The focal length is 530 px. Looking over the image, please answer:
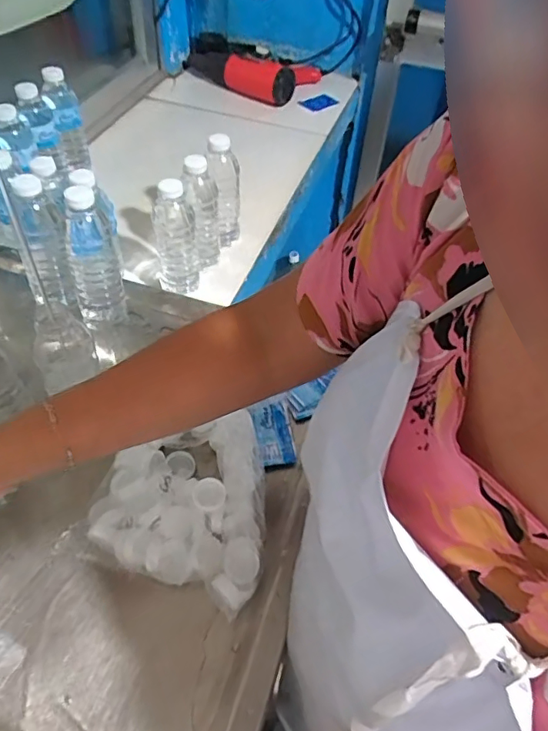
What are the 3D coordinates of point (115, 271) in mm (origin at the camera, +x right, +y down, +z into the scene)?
(-197, -117, 657)

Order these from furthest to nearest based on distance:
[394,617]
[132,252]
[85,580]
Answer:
[132,252] > [85,580] > [394,617]

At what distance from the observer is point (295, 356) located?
414 mm

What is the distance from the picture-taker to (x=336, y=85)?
124.5cm

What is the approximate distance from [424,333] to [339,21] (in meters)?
1.181

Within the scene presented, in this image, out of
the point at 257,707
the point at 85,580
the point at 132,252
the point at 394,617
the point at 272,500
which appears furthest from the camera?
the point at 132,252

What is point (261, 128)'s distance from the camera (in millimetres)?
1108

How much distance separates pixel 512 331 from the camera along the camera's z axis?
23.1 cm

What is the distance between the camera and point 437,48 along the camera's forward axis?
1173mm

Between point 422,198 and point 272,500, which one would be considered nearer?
point 422,198

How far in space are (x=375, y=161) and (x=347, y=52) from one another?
26.9 cm

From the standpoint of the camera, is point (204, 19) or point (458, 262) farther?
point (204, 19)

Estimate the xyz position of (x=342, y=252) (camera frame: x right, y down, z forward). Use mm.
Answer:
(44, -72, 339)

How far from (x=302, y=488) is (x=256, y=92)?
3.076 feet

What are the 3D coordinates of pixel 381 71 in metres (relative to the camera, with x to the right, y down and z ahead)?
(0.241, -0.661, 1.189)

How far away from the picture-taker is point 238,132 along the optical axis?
1087mm

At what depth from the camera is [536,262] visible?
0.750 feet

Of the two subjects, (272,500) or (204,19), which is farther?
(204,19)

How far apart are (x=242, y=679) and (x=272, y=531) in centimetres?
13.0

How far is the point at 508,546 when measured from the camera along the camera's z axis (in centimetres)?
21.0

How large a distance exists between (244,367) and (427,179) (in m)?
0.195

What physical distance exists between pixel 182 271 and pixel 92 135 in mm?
494

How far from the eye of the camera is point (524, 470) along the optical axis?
0.212 m
